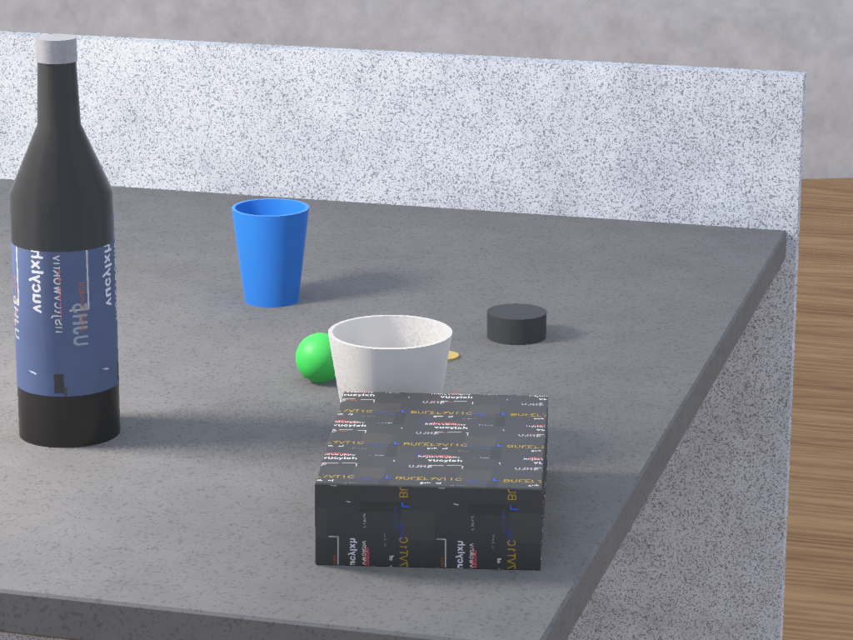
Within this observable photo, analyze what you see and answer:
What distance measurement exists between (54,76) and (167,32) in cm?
357.4

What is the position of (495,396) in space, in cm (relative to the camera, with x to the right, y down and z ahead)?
(4.9, 5.5, 191.8)

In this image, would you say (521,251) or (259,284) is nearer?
(259,284)

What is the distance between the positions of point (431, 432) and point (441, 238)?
77.8cm

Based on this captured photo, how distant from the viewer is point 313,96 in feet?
8.95

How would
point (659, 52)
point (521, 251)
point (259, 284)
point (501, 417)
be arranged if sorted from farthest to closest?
point (659, 52) > point (521, 251) > point (259, 284) > point (501, 417)

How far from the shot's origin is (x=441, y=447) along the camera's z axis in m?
1.81

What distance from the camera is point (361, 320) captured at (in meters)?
2.00

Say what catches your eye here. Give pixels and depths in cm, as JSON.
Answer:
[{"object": "bottle", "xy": [63, 269], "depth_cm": 194.4}, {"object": "box", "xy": [434, 482], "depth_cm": 173.9}]

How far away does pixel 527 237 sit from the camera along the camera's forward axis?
102.60 inches

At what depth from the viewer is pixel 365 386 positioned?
1942 millimetres

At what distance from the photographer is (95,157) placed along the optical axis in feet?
6.42

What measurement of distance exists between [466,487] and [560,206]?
0.99 metres

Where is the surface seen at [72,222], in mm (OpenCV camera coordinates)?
(-257, -71, 1937)

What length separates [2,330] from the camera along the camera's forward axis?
89.94 inches

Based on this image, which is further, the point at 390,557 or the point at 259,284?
the point at 259,284

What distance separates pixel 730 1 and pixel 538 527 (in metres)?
3.97

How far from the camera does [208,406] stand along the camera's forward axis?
6.827 feet
